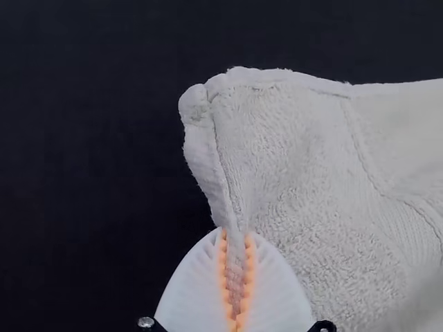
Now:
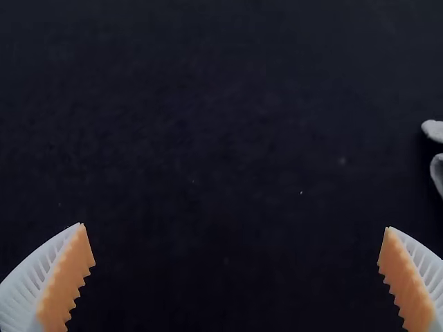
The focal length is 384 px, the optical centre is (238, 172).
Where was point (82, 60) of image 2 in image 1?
out of view
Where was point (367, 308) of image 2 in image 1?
out of view
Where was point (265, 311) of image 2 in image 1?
out of view
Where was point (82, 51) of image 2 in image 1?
out of view
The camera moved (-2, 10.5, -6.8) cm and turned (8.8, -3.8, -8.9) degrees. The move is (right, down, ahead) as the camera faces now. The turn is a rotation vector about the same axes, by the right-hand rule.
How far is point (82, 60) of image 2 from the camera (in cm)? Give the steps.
Same point in image 1: out of view, so can't triangulate
Estimated depth ≈ 22.1 cm
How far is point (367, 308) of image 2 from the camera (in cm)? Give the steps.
Same point in image 1: out of view, so can't triangulate
Estimated depth ≈ 17.8 cm
